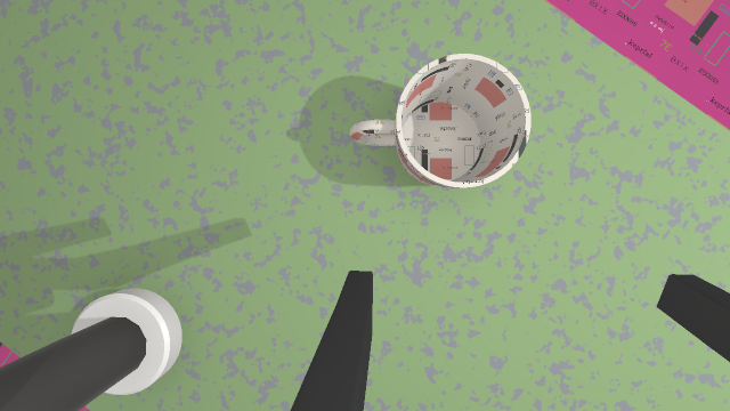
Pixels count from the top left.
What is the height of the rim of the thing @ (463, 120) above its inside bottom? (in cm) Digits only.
6.9
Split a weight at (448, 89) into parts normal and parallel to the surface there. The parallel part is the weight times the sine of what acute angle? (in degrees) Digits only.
84
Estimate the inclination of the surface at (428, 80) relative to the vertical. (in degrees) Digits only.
3
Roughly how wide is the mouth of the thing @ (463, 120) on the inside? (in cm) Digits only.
8.2
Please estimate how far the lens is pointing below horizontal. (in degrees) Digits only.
89
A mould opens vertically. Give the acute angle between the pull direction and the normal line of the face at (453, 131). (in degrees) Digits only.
0
